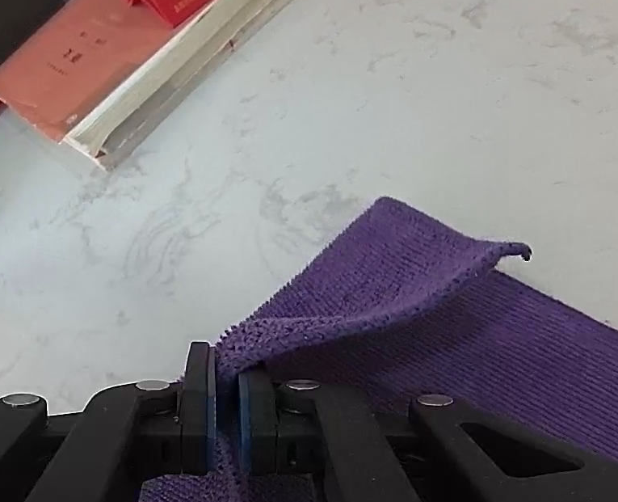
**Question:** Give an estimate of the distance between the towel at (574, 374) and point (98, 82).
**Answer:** approx. 30.2 cm

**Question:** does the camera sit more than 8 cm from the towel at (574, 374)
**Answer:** yes

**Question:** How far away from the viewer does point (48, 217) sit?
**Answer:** approx. 33.5 cm

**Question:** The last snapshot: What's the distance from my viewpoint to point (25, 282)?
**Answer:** approx. 31.0 cm

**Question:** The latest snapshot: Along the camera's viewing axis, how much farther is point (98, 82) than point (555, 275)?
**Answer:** approx. 13.3 cm

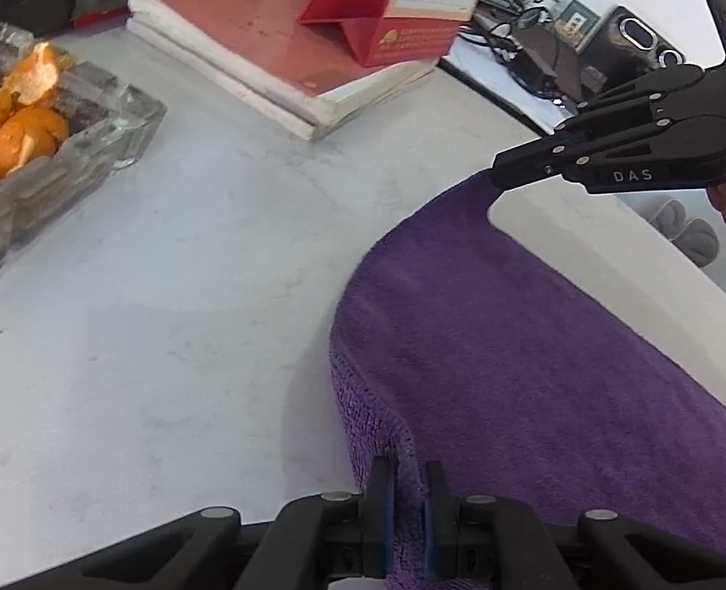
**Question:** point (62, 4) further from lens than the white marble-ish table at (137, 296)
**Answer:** yes

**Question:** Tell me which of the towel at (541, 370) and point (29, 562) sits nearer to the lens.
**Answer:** point (29, 562)

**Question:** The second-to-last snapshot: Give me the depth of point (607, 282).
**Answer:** approx. 19.7 cm

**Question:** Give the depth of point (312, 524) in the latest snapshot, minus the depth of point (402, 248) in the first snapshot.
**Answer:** -12.1 cm

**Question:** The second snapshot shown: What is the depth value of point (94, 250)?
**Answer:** approx. 22.1 cm

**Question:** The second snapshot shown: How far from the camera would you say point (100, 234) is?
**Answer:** approx. 22.8 cm

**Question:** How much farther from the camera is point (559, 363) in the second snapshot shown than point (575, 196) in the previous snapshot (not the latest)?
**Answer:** 9.0 cm

